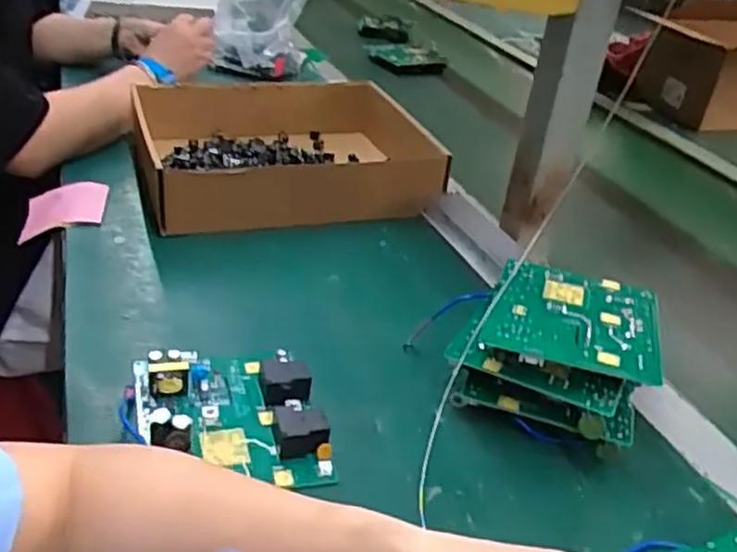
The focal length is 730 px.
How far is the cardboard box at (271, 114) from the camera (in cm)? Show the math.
Endpoints: (135, 164), (448, 150)
Physical size ~ 34.4 cm
Size in pixels = sqrt((448 - 135)**2 + (164 - 150)**2) = 313 px
Distance from the camera = focal length * physical size / size in pixels = 730 * 34.4 / 313 = 80.2 cm
